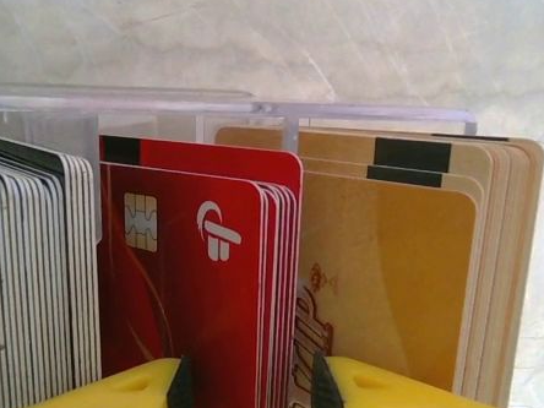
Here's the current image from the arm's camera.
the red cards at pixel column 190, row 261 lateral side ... Left
